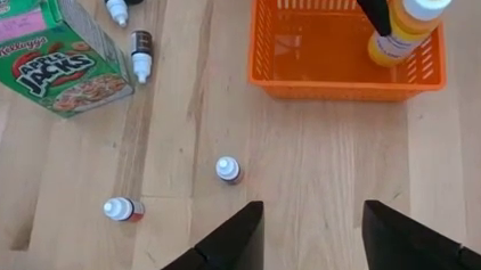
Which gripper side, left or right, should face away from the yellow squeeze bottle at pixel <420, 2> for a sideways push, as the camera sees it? left
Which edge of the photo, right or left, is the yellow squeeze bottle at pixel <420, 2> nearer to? right
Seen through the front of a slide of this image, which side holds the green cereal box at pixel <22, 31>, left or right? left
